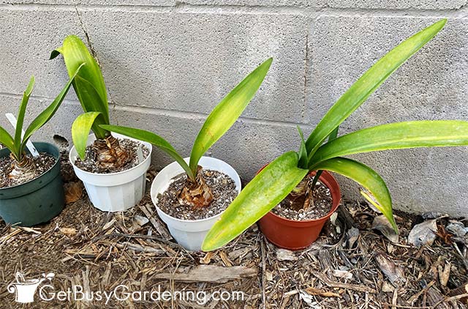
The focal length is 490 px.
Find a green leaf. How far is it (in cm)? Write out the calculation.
Pixel: (368, 85)
Endpoints: (306, 143), (444, 19)
Size in the image = √((444 − 306)² + (143 − 19)²) = 186 px
True size ≈ 28.3 cm
Depth = focal length × true size / size in the image = 490 × 28.3 / 186 = 74.6 cm
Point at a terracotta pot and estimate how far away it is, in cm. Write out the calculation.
Pixel: (299, 228)
Endpoints: (273, 243), (339, 190)
Size in the image = √((339 − 273)² + (243 − 190)²) = 85 px
True size ≈ 15.6 cm
Depth = focal length × true size / size in the image = 490 × 15.6 / 85 = 89.9 cm
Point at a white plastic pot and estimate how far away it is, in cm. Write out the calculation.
Pixel: (186, 226)
Endpoints: (179, 244), (202, 157)
Size in the image = √((202 − 179)² + (244 − 157)²) = 90 px
True size ≈ 16.9 cm
Depth = focal length × true size / size in the image = 490 × 16.9 / 90 = 92.0 cm
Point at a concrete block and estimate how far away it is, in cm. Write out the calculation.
Pixel: (201, 58)
Endpoints: (96, 50), (302, 69)
Size in the image = √((302 − 96)² + (69 − 50)²) = 207 px
True size ≈ 39.2 cm
Depth = focal length × true size / size in the image = 490 × 39.2 / 207 = 92.8 cm
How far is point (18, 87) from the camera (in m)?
1.094
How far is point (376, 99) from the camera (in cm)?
87.7
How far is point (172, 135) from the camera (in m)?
1.050
